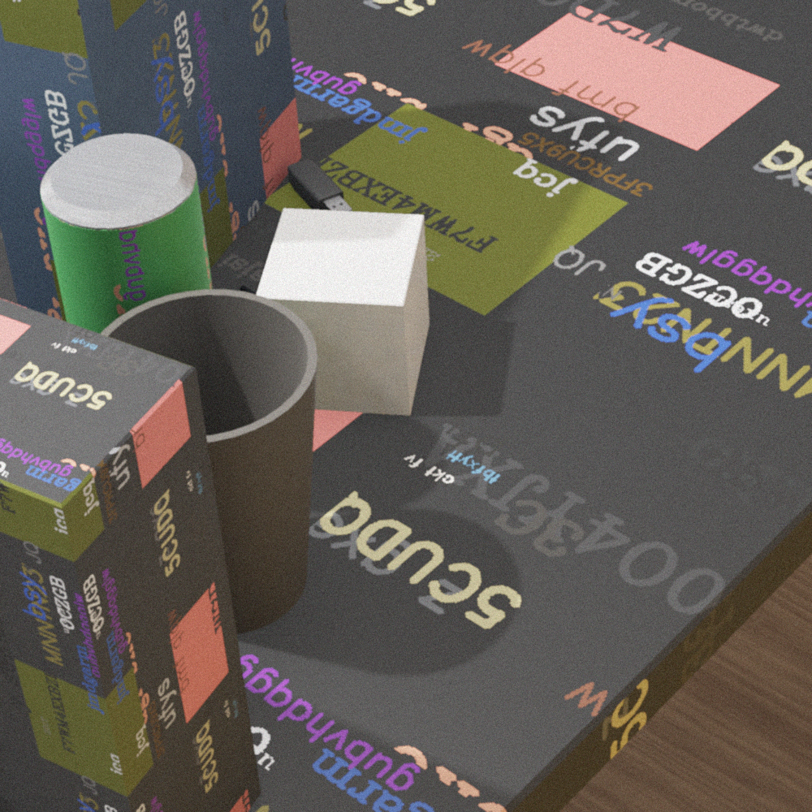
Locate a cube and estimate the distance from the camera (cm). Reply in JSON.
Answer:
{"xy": [356, 302], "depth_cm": 75.0}

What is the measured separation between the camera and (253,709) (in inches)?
26.76

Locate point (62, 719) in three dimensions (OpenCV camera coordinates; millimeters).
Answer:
(-96, 87, 562)

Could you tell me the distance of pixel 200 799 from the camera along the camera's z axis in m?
0.61

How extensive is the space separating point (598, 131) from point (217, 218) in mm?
188

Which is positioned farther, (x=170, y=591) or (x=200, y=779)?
(x=200, y=779)

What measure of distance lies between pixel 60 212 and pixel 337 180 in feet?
0.81

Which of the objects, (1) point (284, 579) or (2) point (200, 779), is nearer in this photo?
(2) point (200, 779)

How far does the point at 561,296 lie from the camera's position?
835 mm

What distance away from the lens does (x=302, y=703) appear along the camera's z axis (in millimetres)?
680

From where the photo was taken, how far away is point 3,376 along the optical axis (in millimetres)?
530

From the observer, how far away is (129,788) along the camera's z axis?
0.57 metres

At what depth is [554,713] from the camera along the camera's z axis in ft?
2.21

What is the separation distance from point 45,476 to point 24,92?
0.940 feet

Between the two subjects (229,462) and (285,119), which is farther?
(285,119)

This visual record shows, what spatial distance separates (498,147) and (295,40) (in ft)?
0.45

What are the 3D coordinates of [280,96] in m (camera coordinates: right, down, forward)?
(-0.055, -0.135, 0.881)

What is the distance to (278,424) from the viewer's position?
0.64 m
